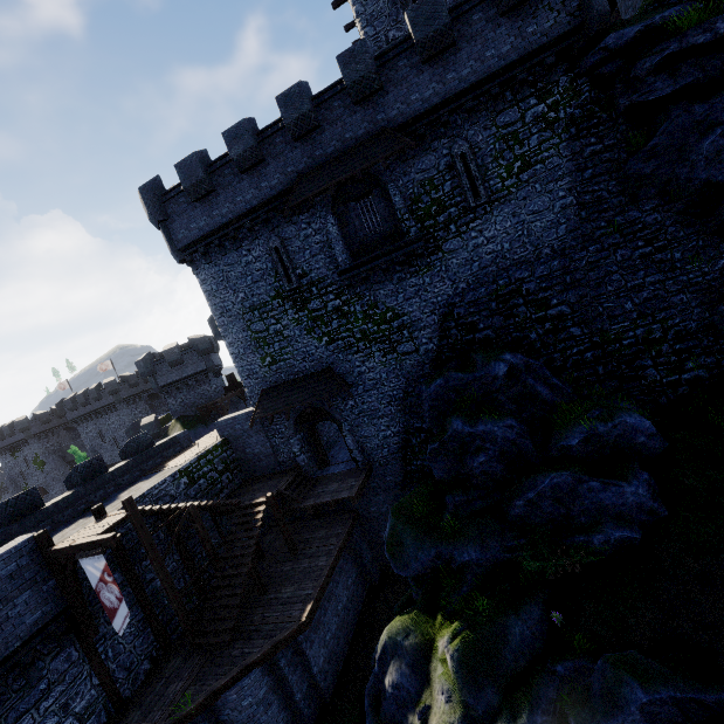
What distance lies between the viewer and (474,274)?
16.2 metres

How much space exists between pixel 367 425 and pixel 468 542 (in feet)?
24.7

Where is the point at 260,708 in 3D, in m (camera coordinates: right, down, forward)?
(-3.50, 11.86, 12.88)

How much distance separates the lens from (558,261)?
15.0 metres

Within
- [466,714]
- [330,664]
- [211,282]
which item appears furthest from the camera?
[211,282]

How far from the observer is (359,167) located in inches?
606

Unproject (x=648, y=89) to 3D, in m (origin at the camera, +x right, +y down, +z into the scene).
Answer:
(9.47, -9.02, 12.41)

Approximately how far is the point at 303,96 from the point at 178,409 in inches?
1232

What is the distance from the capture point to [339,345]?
61.3ft

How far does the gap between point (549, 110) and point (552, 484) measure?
13693 mm

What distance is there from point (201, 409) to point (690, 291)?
120ft

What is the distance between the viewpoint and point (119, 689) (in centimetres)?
1326

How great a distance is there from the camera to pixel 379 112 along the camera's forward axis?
15429 mm

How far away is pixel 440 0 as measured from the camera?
13.6 metres

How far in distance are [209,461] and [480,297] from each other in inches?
631

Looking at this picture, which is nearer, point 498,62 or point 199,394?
point 498,62

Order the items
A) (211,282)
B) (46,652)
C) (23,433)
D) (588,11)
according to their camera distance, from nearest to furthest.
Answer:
(46,652)
(588,11)
(211,282)
(23,433)

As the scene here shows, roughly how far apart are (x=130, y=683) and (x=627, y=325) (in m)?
22.7

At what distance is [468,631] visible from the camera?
11765mm

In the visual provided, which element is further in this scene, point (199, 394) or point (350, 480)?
point (199, 394)

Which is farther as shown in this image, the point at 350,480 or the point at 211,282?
the point at 211,282

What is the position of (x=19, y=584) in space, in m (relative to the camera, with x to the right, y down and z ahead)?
(-10.44, 6.77, 11.35)

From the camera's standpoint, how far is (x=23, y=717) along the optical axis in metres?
10.9
